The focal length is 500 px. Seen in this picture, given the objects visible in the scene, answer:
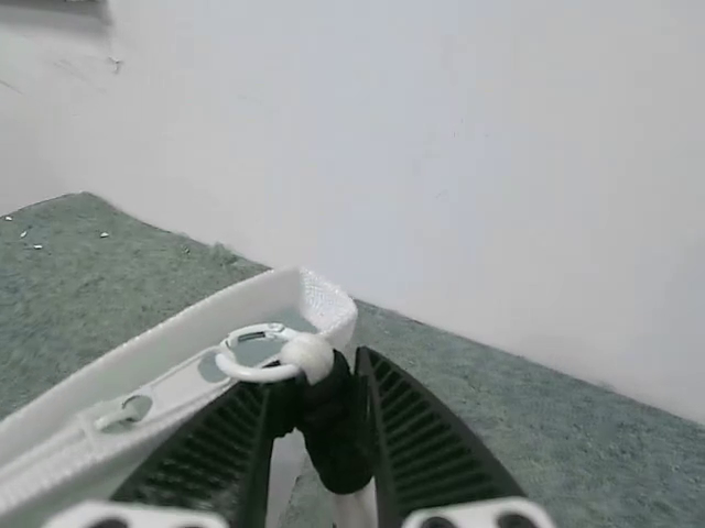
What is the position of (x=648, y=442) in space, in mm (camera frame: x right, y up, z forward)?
(218, -136, 380)

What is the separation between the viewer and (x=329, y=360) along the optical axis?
0.13 metres

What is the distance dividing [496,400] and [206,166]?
36.5 centimetres

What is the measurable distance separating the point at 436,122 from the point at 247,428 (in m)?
0.34

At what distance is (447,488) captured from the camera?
0.09 meters

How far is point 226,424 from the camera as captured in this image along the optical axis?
10.1 centimetres

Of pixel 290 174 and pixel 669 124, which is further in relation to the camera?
pixel 290 174

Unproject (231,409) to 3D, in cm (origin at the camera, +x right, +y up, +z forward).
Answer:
(-2.8, -3.1, 10.6)

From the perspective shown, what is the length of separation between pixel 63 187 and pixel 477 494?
0.70 metres

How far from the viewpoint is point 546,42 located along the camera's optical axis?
338 millimetres

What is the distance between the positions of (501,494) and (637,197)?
344mm

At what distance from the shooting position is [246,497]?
8.4 centimetres

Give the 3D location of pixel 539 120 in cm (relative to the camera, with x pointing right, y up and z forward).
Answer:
(13.0, 10.6, 36.6)

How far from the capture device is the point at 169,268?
0.55 metres

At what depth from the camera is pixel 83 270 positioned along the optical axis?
21.48 inches

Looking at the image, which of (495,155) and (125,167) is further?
(125,167)

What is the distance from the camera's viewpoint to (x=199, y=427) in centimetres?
9.9

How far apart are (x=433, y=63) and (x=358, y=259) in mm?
198

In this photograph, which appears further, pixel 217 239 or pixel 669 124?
pixel 217 239

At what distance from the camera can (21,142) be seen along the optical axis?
24.55 inches

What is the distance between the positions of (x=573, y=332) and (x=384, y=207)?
20.0 cm
